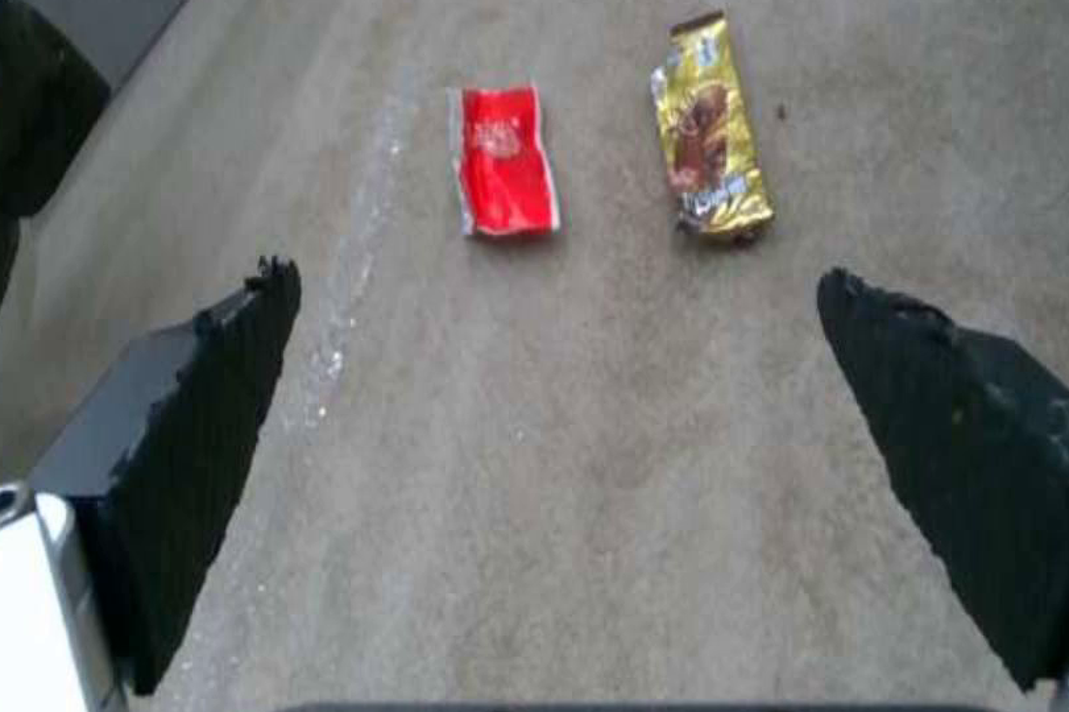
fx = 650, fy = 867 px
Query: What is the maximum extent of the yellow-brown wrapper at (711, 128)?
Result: Estimated 20.3 centimeters.
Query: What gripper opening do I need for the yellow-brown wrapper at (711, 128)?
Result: Close to 7.6 centimeters.
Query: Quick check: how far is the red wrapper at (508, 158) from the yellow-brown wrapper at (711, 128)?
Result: I'd say 17.7 centimeters.
